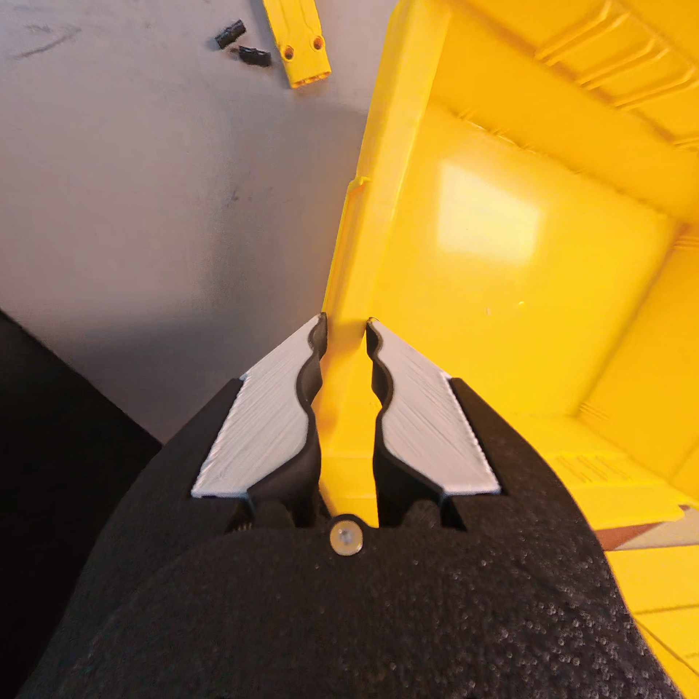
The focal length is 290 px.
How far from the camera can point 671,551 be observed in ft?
0.928

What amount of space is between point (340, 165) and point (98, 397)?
0.228 metres

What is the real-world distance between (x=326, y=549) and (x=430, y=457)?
0.105 feet

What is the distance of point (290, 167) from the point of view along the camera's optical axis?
177 mm

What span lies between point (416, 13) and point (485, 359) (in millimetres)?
195

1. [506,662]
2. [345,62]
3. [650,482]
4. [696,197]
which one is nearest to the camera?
[506,662]

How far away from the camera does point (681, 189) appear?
0.182 meters

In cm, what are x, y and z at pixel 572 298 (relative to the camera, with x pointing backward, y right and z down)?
(-22.6, 17.2, -3.9)

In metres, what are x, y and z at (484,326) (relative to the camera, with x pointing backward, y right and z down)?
(-0.217, 0.100, -0.017)

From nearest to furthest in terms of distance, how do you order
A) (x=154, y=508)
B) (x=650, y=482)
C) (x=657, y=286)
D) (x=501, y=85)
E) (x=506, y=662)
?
(x=506, y=662) → (x=154, y=508) → (x=501, y=85) → (x=650, y=482) → (x=657, y=286)

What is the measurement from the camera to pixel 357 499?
0.141 metres

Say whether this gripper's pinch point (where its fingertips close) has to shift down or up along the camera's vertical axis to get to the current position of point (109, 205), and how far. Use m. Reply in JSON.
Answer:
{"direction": "up", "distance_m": 0.069}

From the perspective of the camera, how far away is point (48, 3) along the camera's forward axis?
13.7cm

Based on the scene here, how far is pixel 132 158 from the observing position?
0.536 feet

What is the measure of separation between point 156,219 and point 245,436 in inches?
6.60

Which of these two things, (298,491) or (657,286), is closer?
(298,491)

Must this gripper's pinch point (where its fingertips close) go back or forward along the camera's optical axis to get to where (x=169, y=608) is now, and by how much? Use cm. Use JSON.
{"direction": "back", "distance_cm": 10.9}

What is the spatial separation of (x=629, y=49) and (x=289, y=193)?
15.9 centimetres

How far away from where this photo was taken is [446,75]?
132 millimetres

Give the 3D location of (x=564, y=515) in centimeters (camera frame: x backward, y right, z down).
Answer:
(-5.9, 4.3, 3.3)

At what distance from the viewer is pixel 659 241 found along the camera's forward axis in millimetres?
222

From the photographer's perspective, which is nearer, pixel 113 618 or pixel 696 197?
pixel 113 618

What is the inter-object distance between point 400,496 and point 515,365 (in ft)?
0.672

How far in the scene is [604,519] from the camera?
17.0cm

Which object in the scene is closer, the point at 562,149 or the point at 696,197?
the point at 562,149

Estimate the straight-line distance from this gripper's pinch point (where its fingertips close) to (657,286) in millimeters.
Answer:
265

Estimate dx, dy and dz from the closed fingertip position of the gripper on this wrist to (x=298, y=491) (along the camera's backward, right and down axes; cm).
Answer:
(8.1, -1.2, 4.9)
